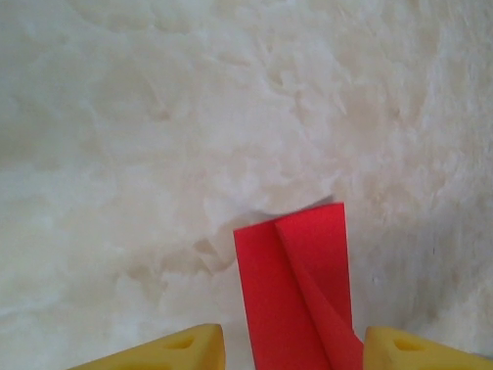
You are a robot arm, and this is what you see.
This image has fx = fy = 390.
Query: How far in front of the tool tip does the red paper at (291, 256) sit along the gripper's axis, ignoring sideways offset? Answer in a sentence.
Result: For the fingertips to be even with the red paper at (291, 256), the arm must advance 5 in.
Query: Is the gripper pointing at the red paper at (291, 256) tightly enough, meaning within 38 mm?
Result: No.
